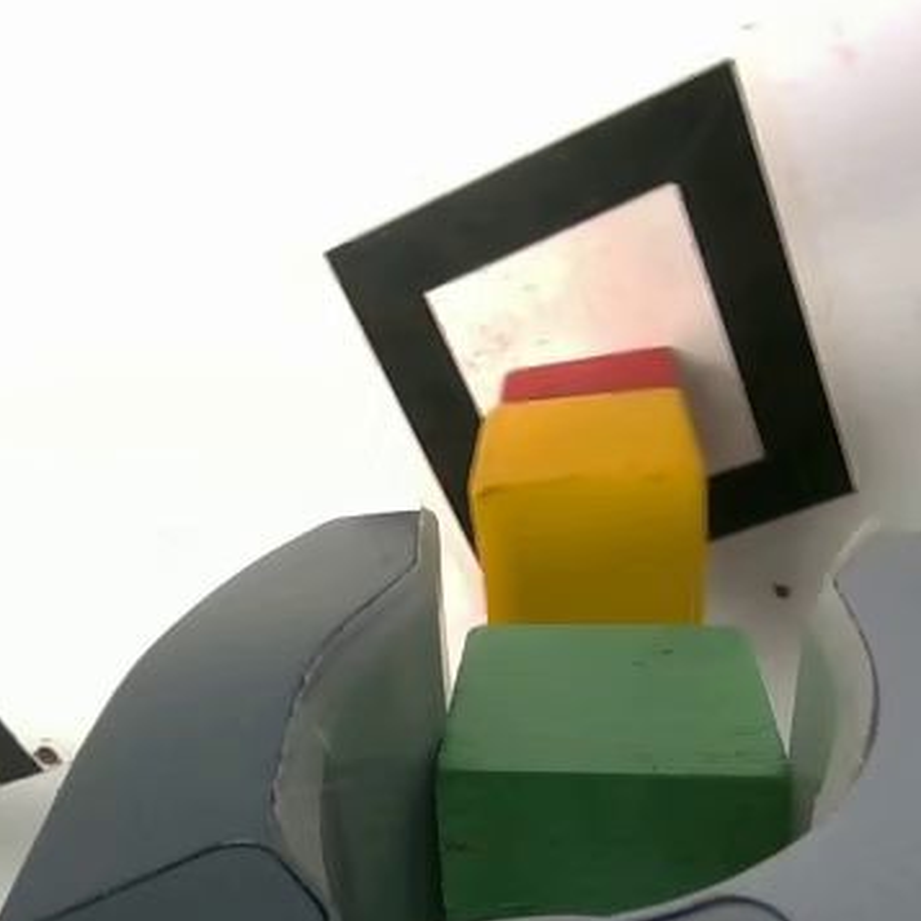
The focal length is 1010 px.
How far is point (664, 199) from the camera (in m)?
0.222
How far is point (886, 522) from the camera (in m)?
0.256
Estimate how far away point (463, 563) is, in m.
0.277
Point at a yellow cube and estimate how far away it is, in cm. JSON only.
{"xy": [589, 512], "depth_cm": 17.8}
